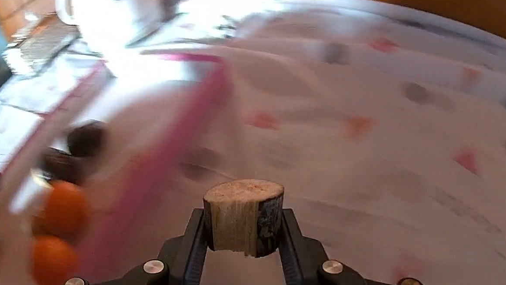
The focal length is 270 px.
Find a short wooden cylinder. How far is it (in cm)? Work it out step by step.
Pixel: (244, 217)
Endpoints: (204, 214), (282, 220)
Apparent span = sqrt((282 - 204)^2 + (220 - 214)^2) = 78 px
Actual span: about 3.1 cm
Distance from the camera = focal length * actual span / apparent span = 270 * 3.1 / 78 = 10.7 cm
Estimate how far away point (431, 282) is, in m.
0.12
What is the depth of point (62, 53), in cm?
49.9
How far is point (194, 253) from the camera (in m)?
0.09
